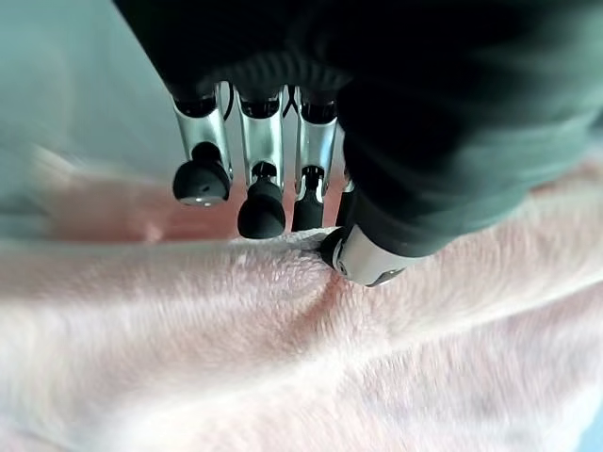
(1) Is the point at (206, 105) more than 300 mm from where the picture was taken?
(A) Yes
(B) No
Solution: B
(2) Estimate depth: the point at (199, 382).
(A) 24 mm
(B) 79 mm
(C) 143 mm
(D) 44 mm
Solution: C
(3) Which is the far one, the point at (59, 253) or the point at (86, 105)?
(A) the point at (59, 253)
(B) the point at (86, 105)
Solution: B
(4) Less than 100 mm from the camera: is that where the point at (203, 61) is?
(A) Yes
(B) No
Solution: A
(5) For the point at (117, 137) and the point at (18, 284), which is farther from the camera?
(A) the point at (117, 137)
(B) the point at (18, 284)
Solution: A
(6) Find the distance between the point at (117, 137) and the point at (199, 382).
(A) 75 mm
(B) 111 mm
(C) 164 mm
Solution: C
